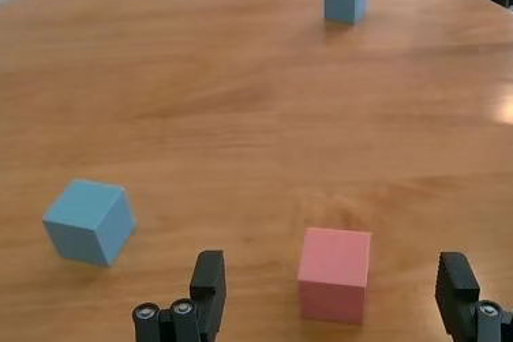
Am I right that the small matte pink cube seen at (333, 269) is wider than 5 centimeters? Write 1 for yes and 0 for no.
0

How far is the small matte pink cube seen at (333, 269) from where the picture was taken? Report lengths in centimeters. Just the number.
23.4

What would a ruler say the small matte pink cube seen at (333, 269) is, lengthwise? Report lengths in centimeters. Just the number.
4.1

